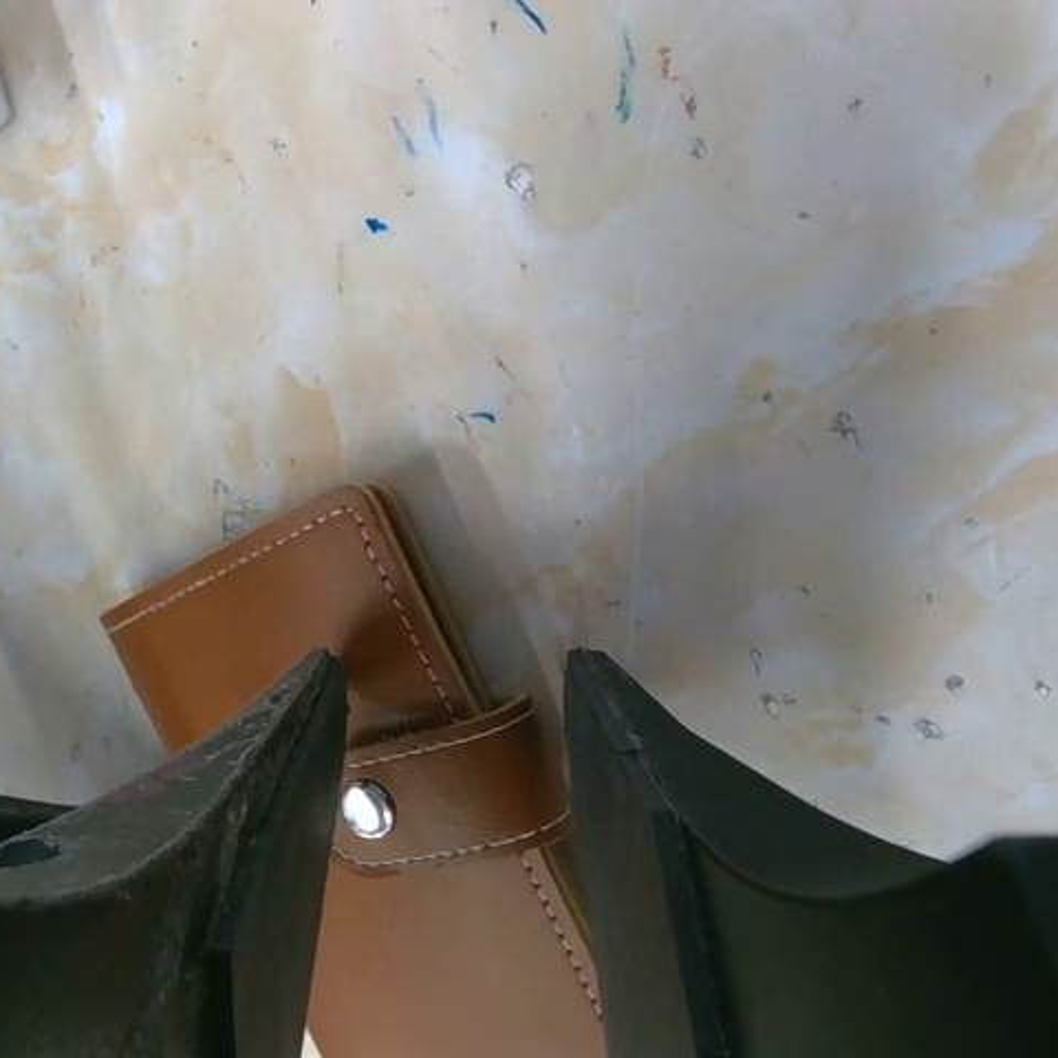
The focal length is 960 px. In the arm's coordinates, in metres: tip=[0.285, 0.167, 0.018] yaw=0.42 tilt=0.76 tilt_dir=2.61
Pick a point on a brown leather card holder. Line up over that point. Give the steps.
Brown leather card holder: at (455, 975)
Going straight down, the gripper lands at: (464, 663)
Error right in the image ≈ -0.001 m
Error up in the image ≈ -0.059 m
Image right, in the arm's axes = (cos(yaw), sin(yaw)) = (cos(0.42), sin(0.42)) = (0.913, 0.408)
Image up, in the arm's axes = (-sin(yaw), cos(yaw)) = (-0.408, 0.913)
Move = error right * image right + error up * image up = -0.001 * (0.913, 0.408) + (-0.059) * (-0.408, 0.913) = (0.023, -0.054) m
Goal = tip + move = (0.285, 0.167) + (0.023, -0.054) = (0.308, 0.113) m
Length of the move = sqrt(0.023^2 + (-0.054)^2) = 0.059 m
Lined up before moving (within 0.02 m)? 0.059 >= 0.02, so no
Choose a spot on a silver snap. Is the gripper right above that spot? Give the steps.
Silver snap: at (364, 799)
Going straight down, the gripper lands at: (464, 663)
Error right in the image ≈ -0.014 m
Error up in the image ≈ -0.024 m
Image right, in the arm's axes = (cos(yaw), sin(yaw)) = (cos(0.42), sin(0.42)) = (0.913, 0.408)
Image up, in the arm's axes = (-sin(yaw), cos(yaw)) = (-0.408, 0.913)
Move = error right * image right + error up * image up = -0.014 * (0.913, 0.408) + (-0.024) * (-0.408, 0.913) = (-0.003, -0.028) m
Goal = tip + move = (0.285, 0.167) + (-0.003, -0.028) = (0.282, 0.139) m
Length of the move = sqrt((-0.003)^2 + (-0.028)^2) = 0.028 m
Lined up (within 0.02 m)? 0.028 >= 0.02, so no
